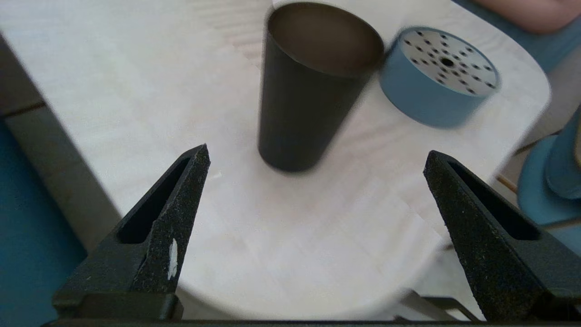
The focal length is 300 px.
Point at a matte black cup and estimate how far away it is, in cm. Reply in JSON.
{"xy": [323, 48], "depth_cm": 22.6}
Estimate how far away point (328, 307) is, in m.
0.210
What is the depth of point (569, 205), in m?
0.762
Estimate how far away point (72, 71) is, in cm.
29.7
